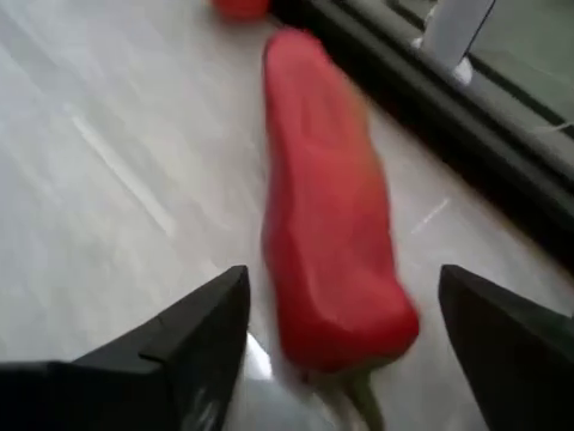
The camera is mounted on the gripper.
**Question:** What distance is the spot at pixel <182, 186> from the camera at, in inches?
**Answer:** 5.3 inches

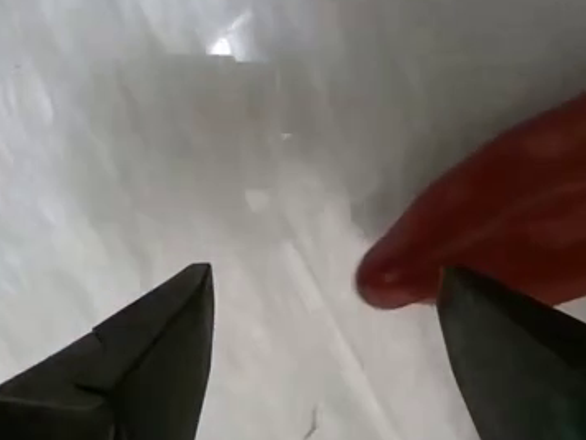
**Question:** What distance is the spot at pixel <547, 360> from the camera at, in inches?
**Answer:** 2.8 inches

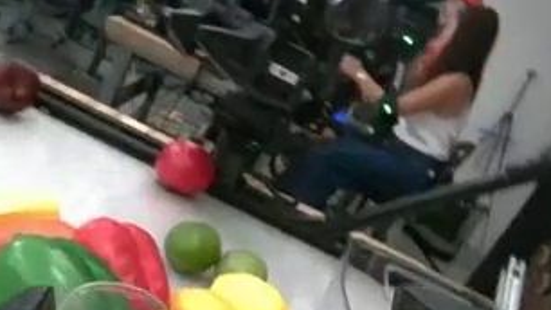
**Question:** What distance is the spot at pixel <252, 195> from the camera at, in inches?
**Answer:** 30.4 inches

